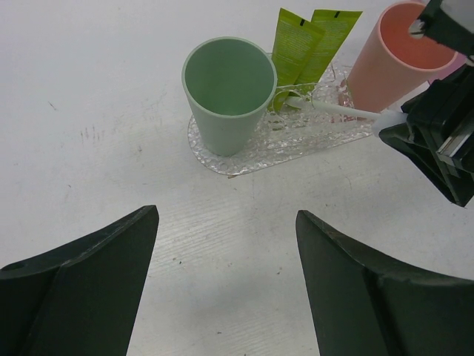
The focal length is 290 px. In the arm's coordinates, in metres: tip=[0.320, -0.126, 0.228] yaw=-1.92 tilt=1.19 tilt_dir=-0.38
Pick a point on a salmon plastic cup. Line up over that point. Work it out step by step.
Salmon plastic cup: pixel (395, 62)
Where the gripper would land: (217, 248)
Offset right in the image ≈ 0.169 m
Offset up in the image ≈ 0.172 m
Image right, in the arm's axes = (cos(yaw), sin(yaw)) = (cos(-1.92), sin(-1.92)) = (-0.342, -0.940)
Image up, in the arm's axes = (-sin(yaw), cos(yaw)) = (0.940, -0.342)
Move = offset right × image right + offset up × image up = 0.169 × (-0.342, -0.940) + 0.172 × (0.940, -0.342) = (0.104, -0.218) m
Goal = tip + move = (0.320, -0.126) + (0.104, -0.218) = (0.424, -0.344) m
Distance to move = √(0.104² + (-0.218)²) = 0.242 m
Lined up before moving (within 0.02 m)? 0.242 ≥ 0.02, so no
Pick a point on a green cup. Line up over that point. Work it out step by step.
Green cup: pixel (229, 74)
Where the gripper would land: (217, 248)
Offset right in the image ≈ 0.006 m
Offset up in the image ≈ 0.178 m
Image right, in the arm's axes = (cos(yaw), sin(yaw)) = (cos(-1.92), sin(-1.92)) = (-0.342, -0.940)
Image up, in the arm's axes = (-sin(yaw), cos(yaw)) = (0.940, -0.342)
Move = offset right × image right + offset up × image up = 0.006 × (-0.342, -0.940) + 0.178 × (0.940, -0.342) = (0.165, -0.067) m
Goal = tip + move = (0.320, -0.126) + (0.165, -0.067) = (0.485, -0.193) m
Distance to move = √(0.165² + (-0.067)²) = 0.178 m
Lined up before moving (within 0.02 m)? 0.178 ≥ 0.02, so no
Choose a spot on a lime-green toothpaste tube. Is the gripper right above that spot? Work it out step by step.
Lime-green toothpaste tube: pixel (336, 22)
Where the gripper would land: (217, 248)
Offset right in the image ≈ 0.103 m
Offset up in the image ≈ 0.198 m
Image right, in the arm's axes = (cos(yaw), sin(yaw)) = (cos(-1.92), sin(-1.92)) = (-0.342, -0.940)
Image up, in the arm's axes = (-sin(yaw), cos(yaw)) = (0.940, -0.342)
Move = offset right × image right + offset up × image up = 0.103 × (-0.342, -0.940) + 0.198 × (0.940, -0.342) = (0.151, -0.165) m
Goal = tip + move = (0.320, -0.126) + (0.151, -0.165) = (0.471, -0.291) m
Distance to move = √(0.151² + (-0.165)²) = 0.224 m
Lined up (within 0.02 m)? 0.224 ≥ 0.02, so no
